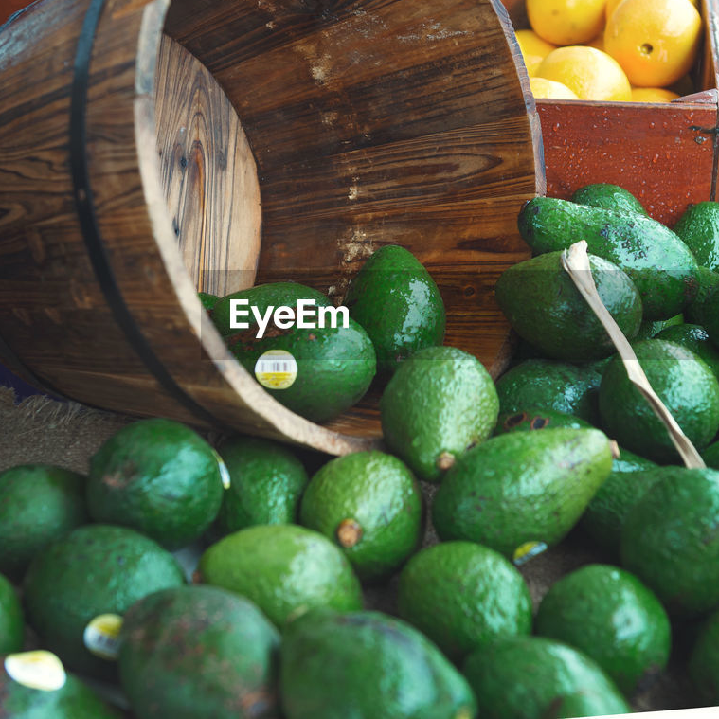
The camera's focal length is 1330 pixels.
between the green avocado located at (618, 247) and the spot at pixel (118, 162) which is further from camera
the green avocado located at (618, 247)
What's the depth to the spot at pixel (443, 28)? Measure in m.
0.953 m
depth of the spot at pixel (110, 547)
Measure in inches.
27.6 in
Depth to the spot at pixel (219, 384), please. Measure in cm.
73.9 cm
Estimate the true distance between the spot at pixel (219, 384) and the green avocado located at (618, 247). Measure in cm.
32.8 cm
